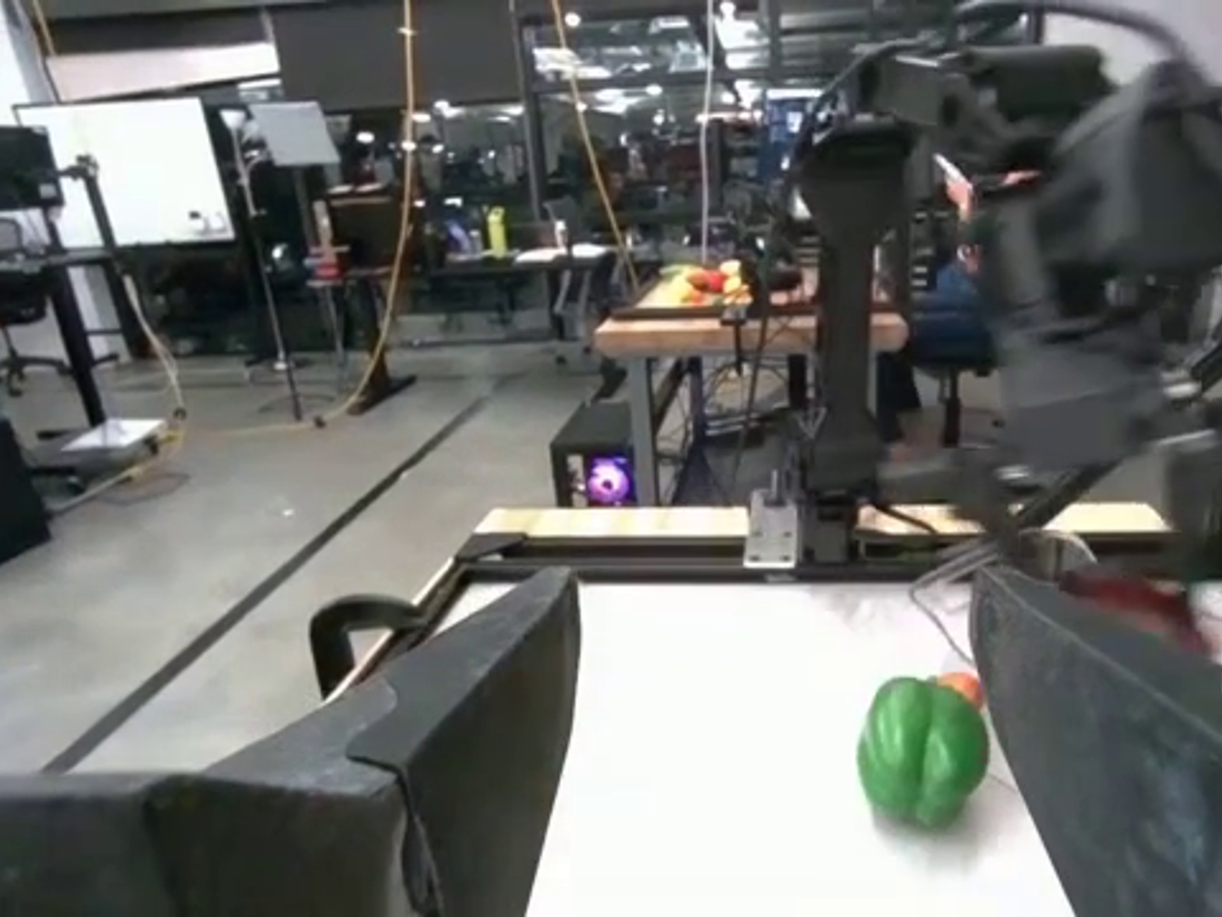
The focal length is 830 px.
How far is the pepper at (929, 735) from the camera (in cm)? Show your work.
Real span ≈ 8.5 cm
Opposite edges: (901, 818), (946, 685)
Span in pixels = sqrt((946 - 901)^2 + (818 - 685)^2) = 140 px
Distance = focal length * real span / span in pixels = 830 * 8.5 / 140 = 50.4 cm
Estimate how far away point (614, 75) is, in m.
4.39
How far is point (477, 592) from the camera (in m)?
0.80
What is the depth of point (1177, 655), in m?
0.08
